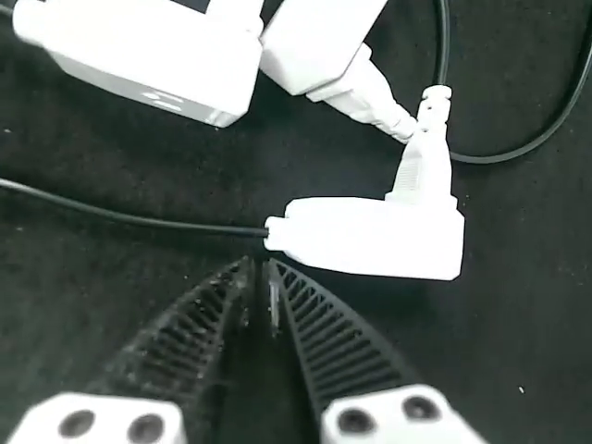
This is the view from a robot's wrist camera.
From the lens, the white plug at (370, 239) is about 0.116 m away.
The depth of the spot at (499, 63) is 0.160 m.
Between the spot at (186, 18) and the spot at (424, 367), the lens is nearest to the spot at (186, 18).
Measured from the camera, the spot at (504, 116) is 0.160 m away.
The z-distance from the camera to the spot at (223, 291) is 0.112 m.
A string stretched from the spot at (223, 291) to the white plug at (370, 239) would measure 0.042 m.
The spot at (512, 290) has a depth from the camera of 0.160 m.
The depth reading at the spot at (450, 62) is 0.154 m.
